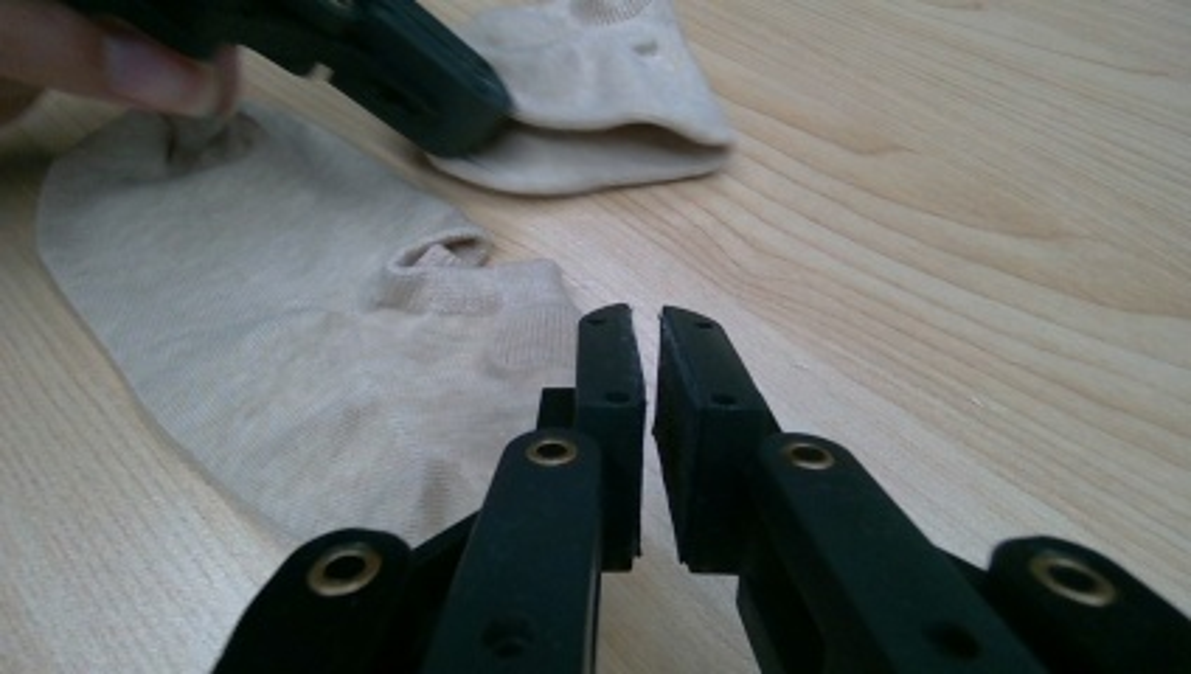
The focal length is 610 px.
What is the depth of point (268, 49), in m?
0.141
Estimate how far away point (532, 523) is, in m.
0.059
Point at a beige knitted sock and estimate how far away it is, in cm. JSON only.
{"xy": [341, 358], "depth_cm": 14.1}
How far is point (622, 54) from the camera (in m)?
0.180
